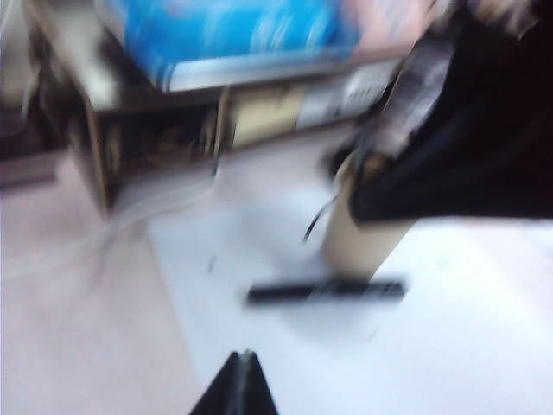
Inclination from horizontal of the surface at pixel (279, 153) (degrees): 0
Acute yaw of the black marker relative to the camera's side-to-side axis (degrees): 9
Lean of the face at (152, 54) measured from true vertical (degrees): 9
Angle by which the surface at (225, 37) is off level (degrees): 73
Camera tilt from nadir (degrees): 46
